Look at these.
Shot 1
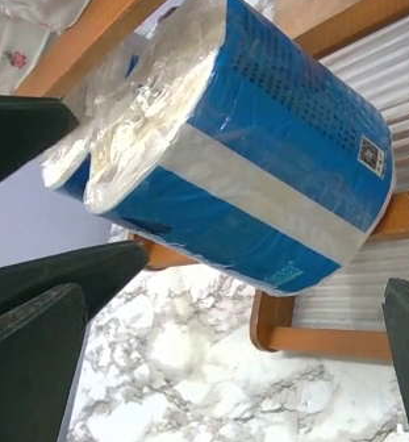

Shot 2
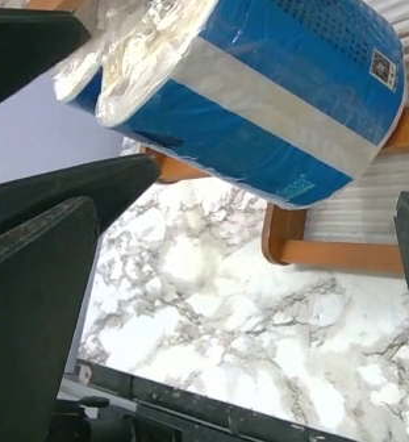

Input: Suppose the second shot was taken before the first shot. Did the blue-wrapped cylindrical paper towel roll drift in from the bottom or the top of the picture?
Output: the top
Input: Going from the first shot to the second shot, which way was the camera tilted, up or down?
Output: down
